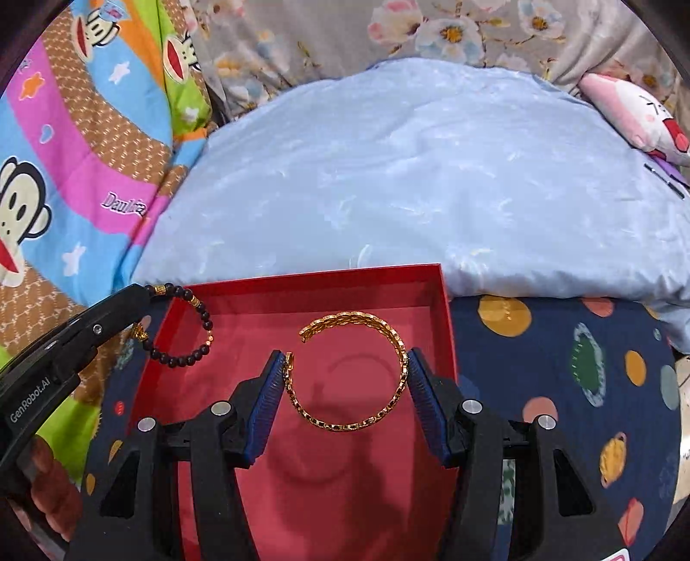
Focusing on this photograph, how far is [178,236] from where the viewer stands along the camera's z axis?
30.9 cm

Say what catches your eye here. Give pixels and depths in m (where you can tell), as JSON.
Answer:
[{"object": "gold chain cuff bracelet", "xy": [353, 425]}, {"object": "red open box", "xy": [446, 328], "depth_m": 0.156}]

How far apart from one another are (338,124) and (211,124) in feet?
1.624

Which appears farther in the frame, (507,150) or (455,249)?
(507,150)

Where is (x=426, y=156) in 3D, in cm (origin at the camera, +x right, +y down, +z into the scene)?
(10.0, -16.8, 29.5)

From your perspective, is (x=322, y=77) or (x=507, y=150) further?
(x=322, y=77)

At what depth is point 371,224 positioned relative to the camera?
0.774 feet

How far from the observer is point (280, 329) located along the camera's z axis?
9.00 inches

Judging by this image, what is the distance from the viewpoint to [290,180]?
0.322 meters

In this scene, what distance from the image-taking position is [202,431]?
0.062 m

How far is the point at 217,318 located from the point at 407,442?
0.212 m

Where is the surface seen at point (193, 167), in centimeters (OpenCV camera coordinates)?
(-34.6, -27.9, 48.6)

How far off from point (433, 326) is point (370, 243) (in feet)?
0.279

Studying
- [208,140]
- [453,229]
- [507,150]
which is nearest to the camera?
[453,229]

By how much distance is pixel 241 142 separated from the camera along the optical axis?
49.9cm

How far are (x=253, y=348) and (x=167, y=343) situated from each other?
0.280ft

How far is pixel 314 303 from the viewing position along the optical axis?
8.74 inches

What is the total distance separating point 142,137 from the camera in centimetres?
37.3
